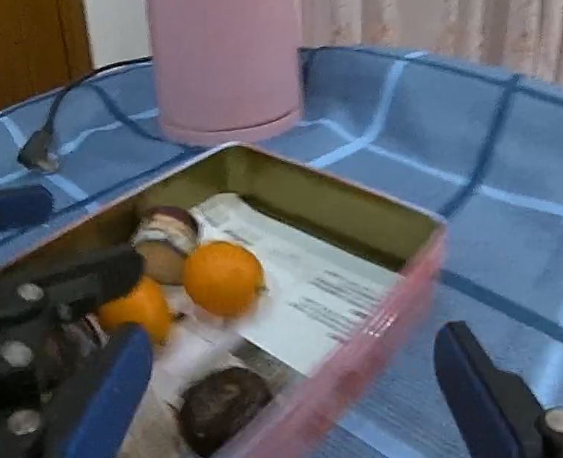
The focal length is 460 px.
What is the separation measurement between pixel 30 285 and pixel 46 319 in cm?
1.3

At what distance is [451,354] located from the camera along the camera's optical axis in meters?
0.100

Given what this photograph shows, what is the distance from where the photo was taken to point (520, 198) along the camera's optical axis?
0.295 m

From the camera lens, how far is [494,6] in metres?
1.144

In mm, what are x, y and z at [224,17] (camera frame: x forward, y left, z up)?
(327, 45, 163)

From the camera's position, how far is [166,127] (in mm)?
399

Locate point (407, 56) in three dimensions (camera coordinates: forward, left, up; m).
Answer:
(0.400, -0.119, 0.162)

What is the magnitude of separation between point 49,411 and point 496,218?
0.283m

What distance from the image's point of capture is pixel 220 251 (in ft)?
0.698

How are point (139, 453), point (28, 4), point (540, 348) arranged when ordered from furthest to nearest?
point (28, 4), point (540, 348), point (139, 453)

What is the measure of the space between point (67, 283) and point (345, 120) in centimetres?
32.8

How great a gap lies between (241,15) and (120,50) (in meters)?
0.789

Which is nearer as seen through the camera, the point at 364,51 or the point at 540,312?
the point at 540,312

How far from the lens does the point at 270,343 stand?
209mm

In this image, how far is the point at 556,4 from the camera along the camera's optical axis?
3.673 feet

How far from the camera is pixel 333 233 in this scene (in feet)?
0.877

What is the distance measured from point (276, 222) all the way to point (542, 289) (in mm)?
165

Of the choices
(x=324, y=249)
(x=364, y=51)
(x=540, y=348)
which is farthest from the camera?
(x=364, y=51)

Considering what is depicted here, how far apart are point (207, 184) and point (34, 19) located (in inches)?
35.58

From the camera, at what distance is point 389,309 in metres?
0.168

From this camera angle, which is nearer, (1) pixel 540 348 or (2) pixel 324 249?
(1) pixel 540 348

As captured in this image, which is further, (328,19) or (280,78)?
(328,19)

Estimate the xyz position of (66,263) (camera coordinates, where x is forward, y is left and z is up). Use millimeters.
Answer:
(129, 66, -11)
